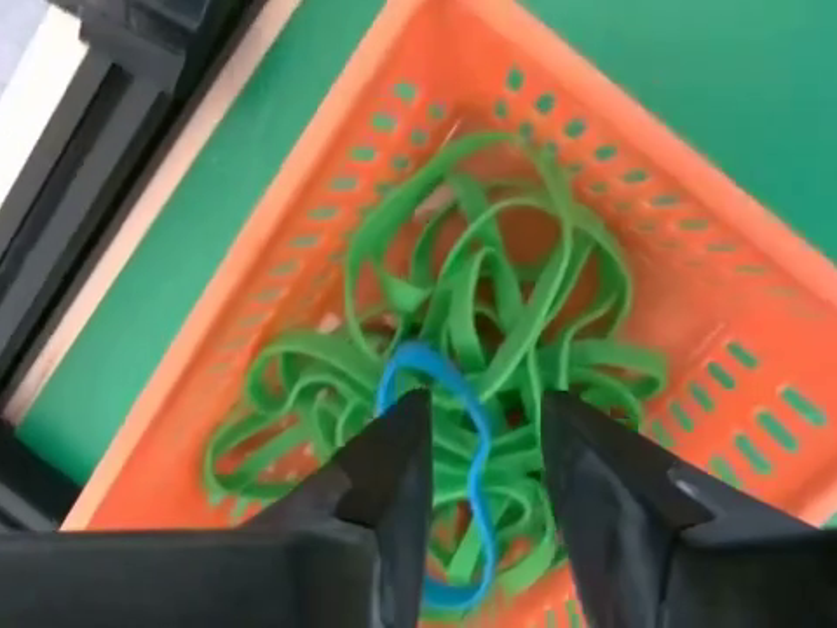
- What vertical correction in the tool frame aligns the tool tip with the orange basket seen at (815, 389)? Reply in plain English.
- Go 5 millimeters up.
- Sideways distance, fingertips to the orange basket seen at (815, 389)? Reply in plain English.
- Something like 65 millimeters right.
- the depth at the orange basket seen at (815, 389)? Reply in plain English.
- Estimated at 110 millimeters.
